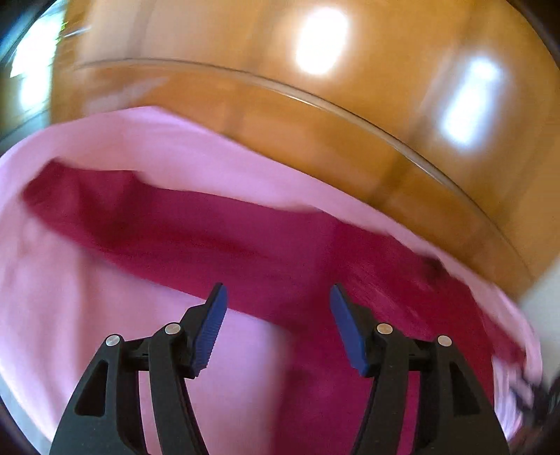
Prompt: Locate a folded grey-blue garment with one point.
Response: no folded grey-blue garment visible

